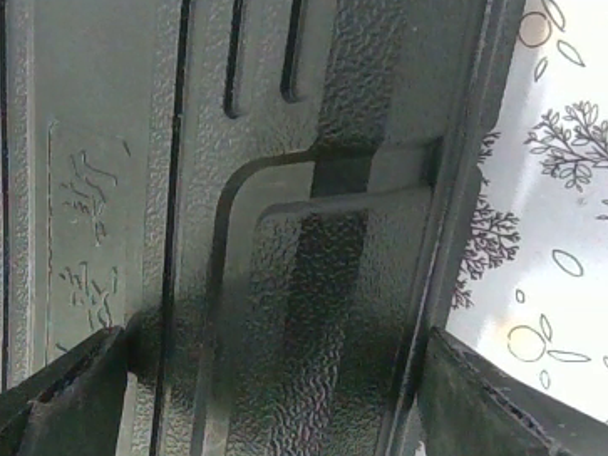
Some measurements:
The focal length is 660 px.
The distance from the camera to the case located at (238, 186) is 11.5 cm.
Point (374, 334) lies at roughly 11.9 cm from the camera.
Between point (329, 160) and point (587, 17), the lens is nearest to point (329, 160).
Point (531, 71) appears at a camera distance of 14.8 cm.
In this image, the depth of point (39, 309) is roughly 16.2 cm.
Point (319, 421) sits 11.8 cm from the camera.
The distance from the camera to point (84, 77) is 13.6 cm.
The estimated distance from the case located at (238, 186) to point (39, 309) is 7.7 cm.
